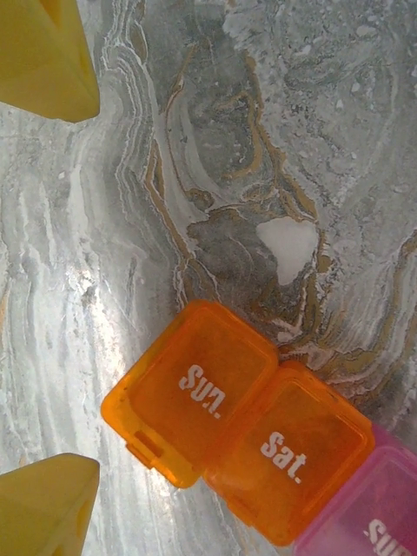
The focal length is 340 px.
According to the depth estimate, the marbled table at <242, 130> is 11.5 centimetres from the camera.
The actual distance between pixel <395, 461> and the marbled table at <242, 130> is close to 10.6 centimetres.
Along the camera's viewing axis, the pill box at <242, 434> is 9.1 centimetres out.
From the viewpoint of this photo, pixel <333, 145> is 10.8 centimetres away.
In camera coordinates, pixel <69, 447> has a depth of 12.4 centimetres.
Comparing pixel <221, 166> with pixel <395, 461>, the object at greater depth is pixel <221, 166>.
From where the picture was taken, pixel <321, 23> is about 11.1 centimetres away.
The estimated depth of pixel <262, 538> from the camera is 10.8 centimetres.
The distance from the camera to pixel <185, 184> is 11.9 centimetres.
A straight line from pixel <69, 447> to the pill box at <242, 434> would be 7.2 centimetres long.
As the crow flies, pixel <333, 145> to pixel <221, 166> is 3.7 centimetres.
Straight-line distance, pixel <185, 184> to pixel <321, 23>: 6.8 centimetres.
